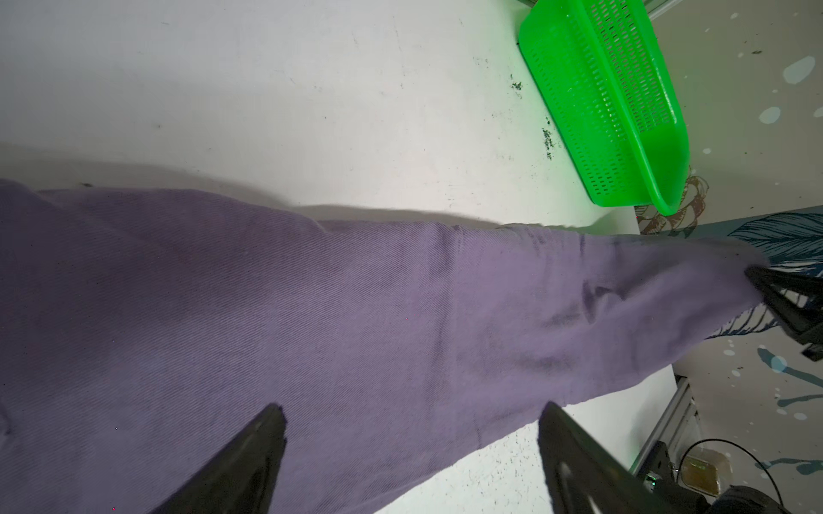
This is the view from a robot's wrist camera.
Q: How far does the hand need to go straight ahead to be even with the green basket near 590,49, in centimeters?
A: 36.1 cm along the approach axis.
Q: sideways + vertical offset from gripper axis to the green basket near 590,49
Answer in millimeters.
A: You'd move 223 mm right and 137 mm up.
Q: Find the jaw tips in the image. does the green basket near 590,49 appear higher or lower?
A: The green basket near 590,49 is higher in the image.
